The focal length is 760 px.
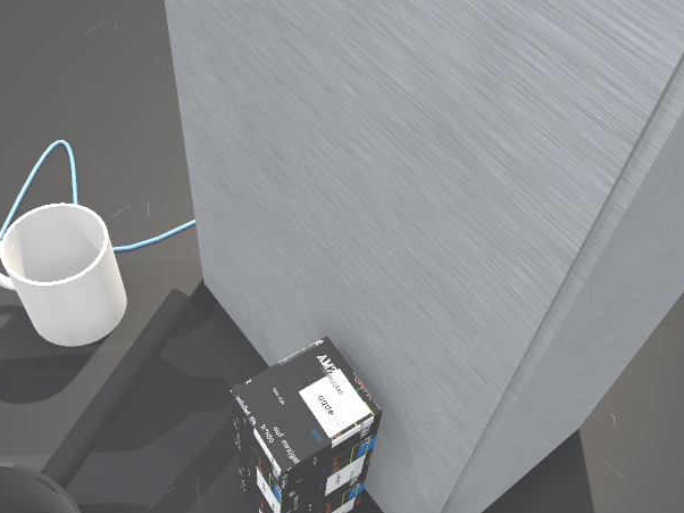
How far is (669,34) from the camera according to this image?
0.211m

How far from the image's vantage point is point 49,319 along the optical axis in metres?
0.688

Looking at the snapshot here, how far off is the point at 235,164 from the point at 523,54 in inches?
12.35

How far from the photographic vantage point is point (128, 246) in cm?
79.3

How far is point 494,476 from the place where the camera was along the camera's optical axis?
541mm

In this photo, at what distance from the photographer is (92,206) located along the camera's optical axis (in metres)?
0.826

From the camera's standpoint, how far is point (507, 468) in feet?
1.829

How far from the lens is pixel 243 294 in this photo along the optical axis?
2.235 ft

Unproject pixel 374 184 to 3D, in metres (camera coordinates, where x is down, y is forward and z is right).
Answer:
(-0.037, 0.392, 0.017)

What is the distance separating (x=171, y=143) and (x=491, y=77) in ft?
2.171

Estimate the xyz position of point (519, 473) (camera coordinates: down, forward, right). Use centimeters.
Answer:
(18.4, 64.4, 15.1)

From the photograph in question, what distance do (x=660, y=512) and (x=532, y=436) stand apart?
231mm

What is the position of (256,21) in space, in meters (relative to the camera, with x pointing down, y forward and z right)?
(-0.129, 0.412, -0.047)

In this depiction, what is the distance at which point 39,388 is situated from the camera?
70.1 centimetres

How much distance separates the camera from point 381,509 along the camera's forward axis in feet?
2.147
